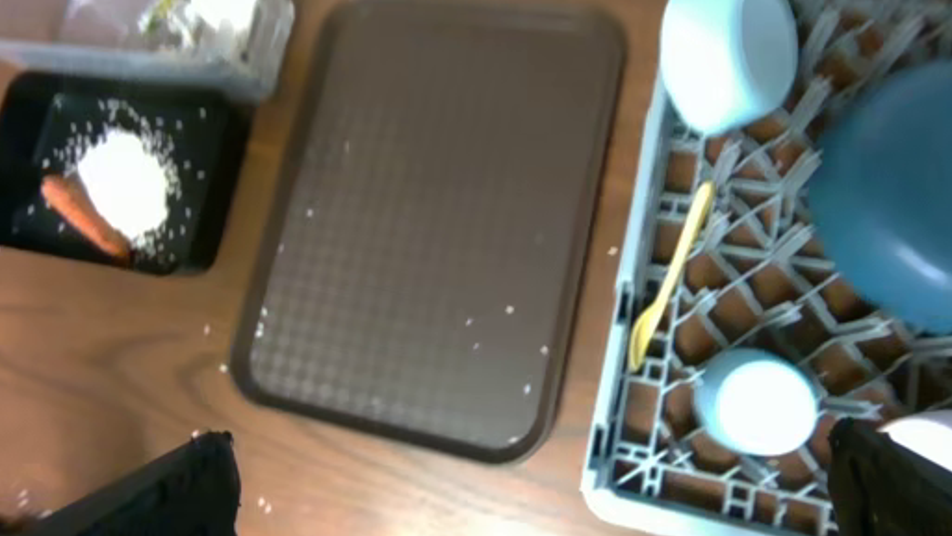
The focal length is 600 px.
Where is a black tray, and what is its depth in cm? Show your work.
Position in the image: (401, 340)
Edges: (380, 433), (488, 0)
Apparent size = √((488 − 380)² + (433 − 0)²) = 446 px
Actual size ≈ 40.9 cm
Depth = focal length × actual size / apparent size = 600 × 40.9 / 446 = 55.0 cm
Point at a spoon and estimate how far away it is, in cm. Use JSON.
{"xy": [702, 204], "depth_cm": 46.9}
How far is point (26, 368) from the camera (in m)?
0.595
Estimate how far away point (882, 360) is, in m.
0.449
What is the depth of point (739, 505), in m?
0.441
